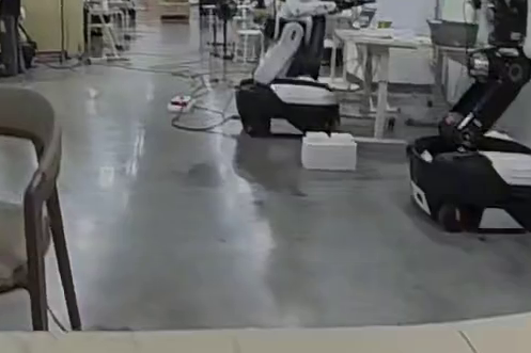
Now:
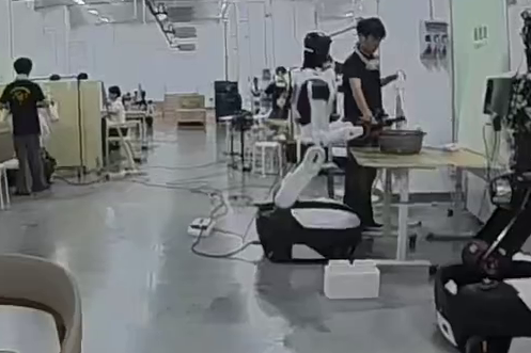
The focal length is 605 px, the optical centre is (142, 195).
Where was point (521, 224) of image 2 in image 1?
[497, 98]
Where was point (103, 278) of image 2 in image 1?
[83, 149]
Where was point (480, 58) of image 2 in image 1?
out of view
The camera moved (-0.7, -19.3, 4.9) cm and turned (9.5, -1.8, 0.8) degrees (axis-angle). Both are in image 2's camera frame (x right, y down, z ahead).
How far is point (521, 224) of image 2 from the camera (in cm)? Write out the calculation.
Same point in image 1: (497, 98)
Lens distortion: too large to triangulate
Estimated depth ≈ 235.2 cm
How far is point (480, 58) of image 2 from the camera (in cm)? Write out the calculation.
Same point in image 1: out of view, so can't triangulate
Estimated depth ≈ 364.9 cm
